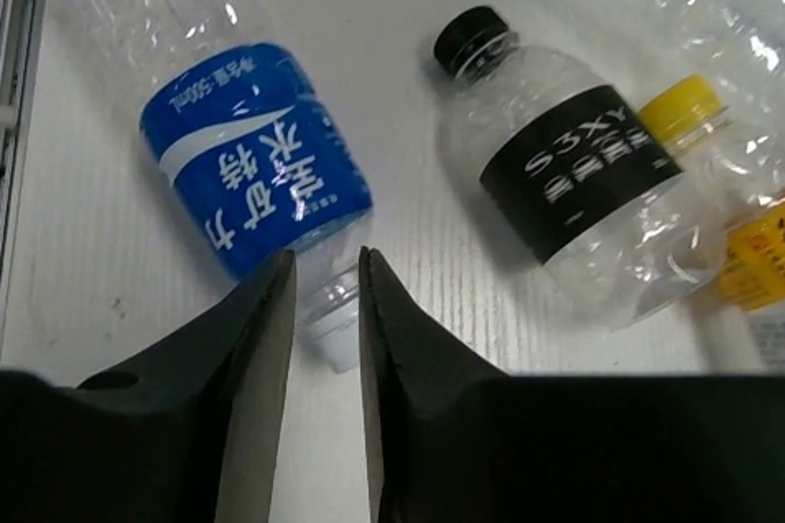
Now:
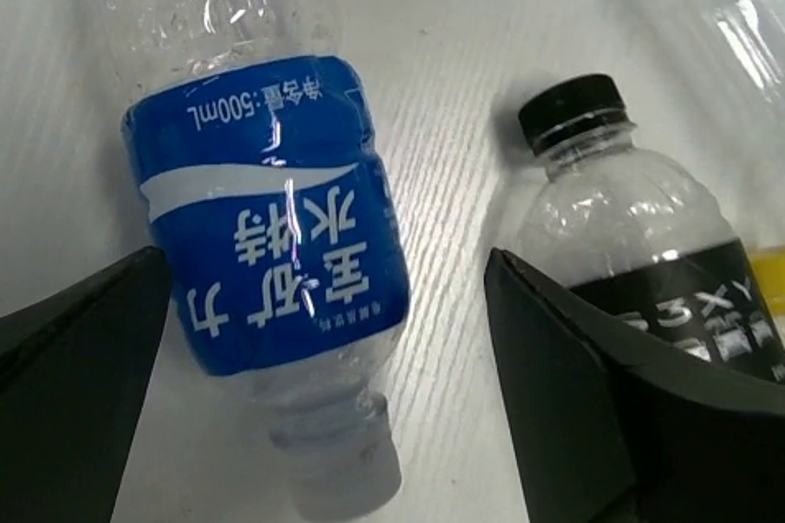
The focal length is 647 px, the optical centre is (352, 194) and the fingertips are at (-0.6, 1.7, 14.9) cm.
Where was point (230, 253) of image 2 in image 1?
[221, 185]
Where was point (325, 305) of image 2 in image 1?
[292, 202]
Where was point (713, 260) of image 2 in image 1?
[588, 101]
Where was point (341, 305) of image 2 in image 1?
[304, 199]
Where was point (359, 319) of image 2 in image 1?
[321, 207]
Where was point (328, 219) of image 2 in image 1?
[279, 145]
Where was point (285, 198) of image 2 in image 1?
[246, 138]
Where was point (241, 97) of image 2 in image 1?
[200, 83]
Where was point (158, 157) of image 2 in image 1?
[162, 137]
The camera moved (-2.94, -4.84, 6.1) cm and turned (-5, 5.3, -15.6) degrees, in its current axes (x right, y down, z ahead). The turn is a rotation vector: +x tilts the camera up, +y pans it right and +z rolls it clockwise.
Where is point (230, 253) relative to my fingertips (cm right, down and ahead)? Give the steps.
Match in image 1: (221, 185)
Lens distortion: small
Corrected for the turn = (221, 185) rotated by (5, -5.3, 15.6) degrees = (172, 84)
Disparity in y = 84 - 253 = -169 px
Pixels from centre = 84 - 194 = -110 px
Depth = (focal length × move down - pixels from centre × move ahead) / disparity = (647 × (-4.84) - (-110) × 6.1) / (-169) = (-3131.48 - (-671)) / (-169) = -2460.48 / (-169) = 14.6 cm
Right of the camera = (x - centre x) × depth / focal length = (230 - 352) × 14.6 / 647 = -2.8 cm
Down from the camera = (y - centre y) × depth / focal length = (253 - 194) × 14.6 / 647 = 1.3 cm
Offset = (right, down, depth) - fingertips = (-2.8, 1.3, 14.6) - (-0.6, 1.7, 14.9) = (-2.2, -0.4, -0.3) cm
Between the fingers? maybe
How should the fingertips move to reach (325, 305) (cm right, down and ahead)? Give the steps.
Match in image 1: (292, 202)
Lens distortion: small
Corrected for the turn = (292, 202) rotated by (5, -5.3, 15.6) degrees = (239, 121)
Disparity in y = 121 - 305 = -184 px
Pixels from centre = 121 - 194 = -73 px
Depth = (focal length × move down - pixels from centre × move ahead) / disparity = (647 × (-4.84) - (-73) × 6.1) / (-184) = (-3131.48 - (-445.3)) / (-184) = -2686.18 / (-184) = 14.6 cm
Right of the camera = (x - centre x) × depth / focal length = (325 - 352) × 14.6 / 647 = -0.6 cm
Down from the camera = (y - centre y) × depth / focal length = (305 - 194) × 14.6 / 647 = 2.5 cm
Offset = (right, down, depth) - fingertips = (-0.6, 2.5, 14.6) - (-0.6, 1.7, 14.9) = (0.0, 0.8, -0.3) cm
Between the fingers? yes
